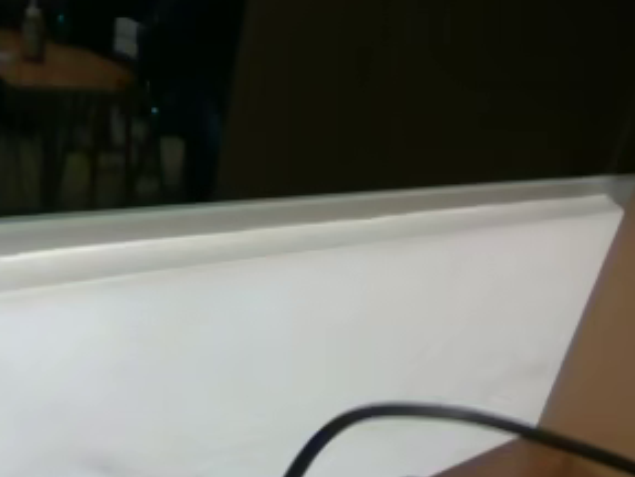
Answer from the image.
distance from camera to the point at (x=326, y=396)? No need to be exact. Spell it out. twenty-seven inches
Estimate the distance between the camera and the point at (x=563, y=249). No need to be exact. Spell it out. thirty-five inches
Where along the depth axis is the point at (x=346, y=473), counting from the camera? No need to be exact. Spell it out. thirty inches
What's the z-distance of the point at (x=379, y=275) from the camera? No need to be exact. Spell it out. twenty-six inches
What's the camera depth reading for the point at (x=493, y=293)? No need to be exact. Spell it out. thirty-two inches
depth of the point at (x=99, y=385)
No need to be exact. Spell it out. nineteen inches
